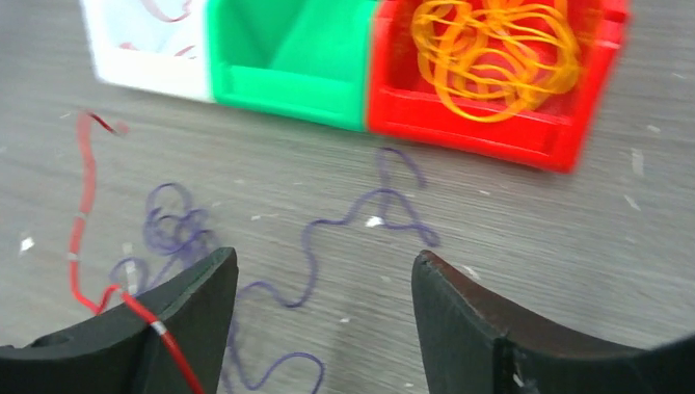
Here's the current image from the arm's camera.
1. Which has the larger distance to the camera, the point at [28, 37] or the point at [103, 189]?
point at [28, 37]
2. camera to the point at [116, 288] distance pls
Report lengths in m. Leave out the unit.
0.299
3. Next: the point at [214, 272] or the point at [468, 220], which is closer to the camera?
point at [214, 272]
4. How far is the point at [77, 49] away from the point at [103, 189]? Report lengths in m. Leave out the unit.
0.190
